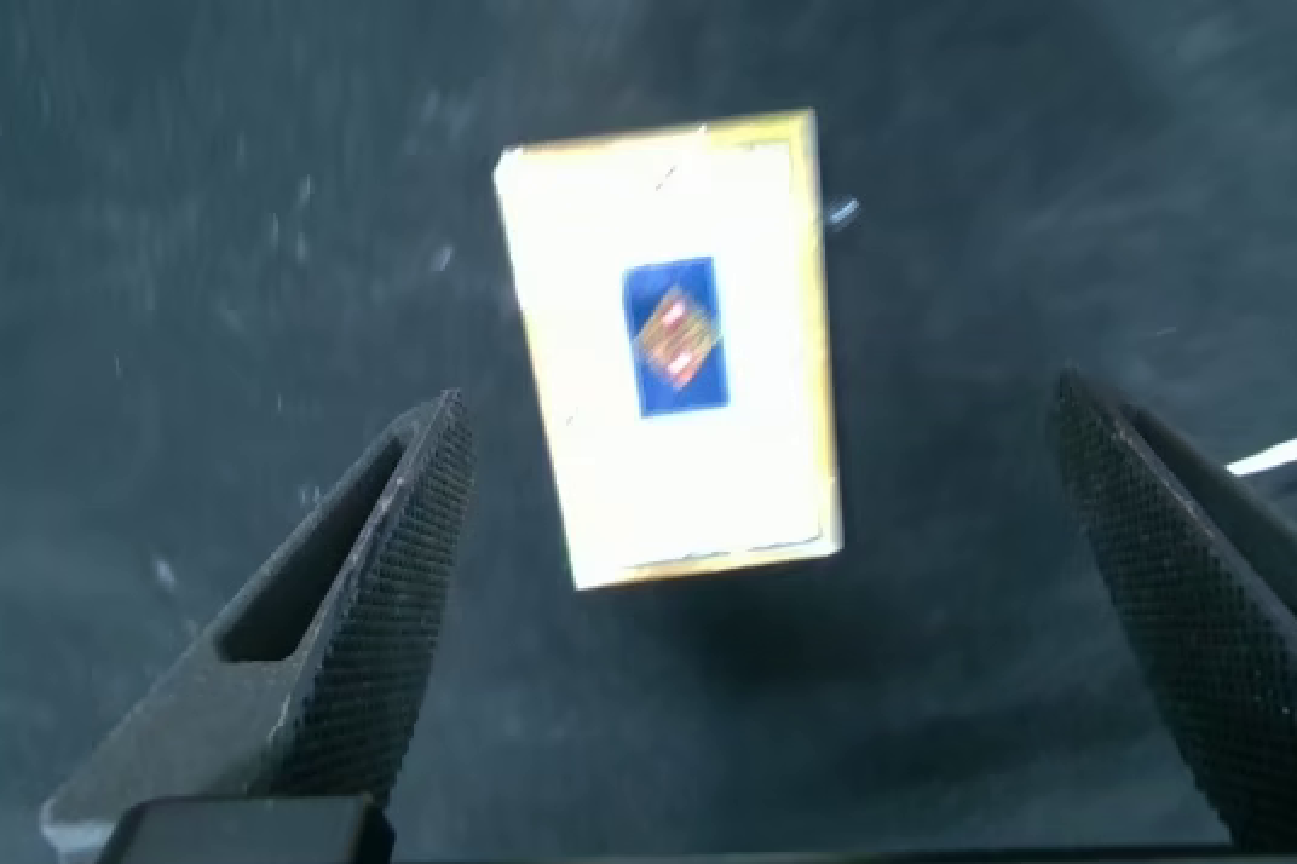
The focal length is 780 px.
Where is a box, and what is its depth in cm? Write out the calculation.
Position in the image: (666, 233)
Opposite edges: (652, 132), (708, 571)
Size in the image = √((708 − 652)² + (571 − 132)²) = 443 px
Physical size ≈ 9.6 cm
Distance = focal length × physical size / size in the image = 780 × 9.6 / 443 = 16.9 cm
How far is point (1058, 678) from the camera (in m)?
0.220
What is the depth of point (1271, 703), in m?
0.075
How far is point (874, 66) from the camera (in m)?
0.165
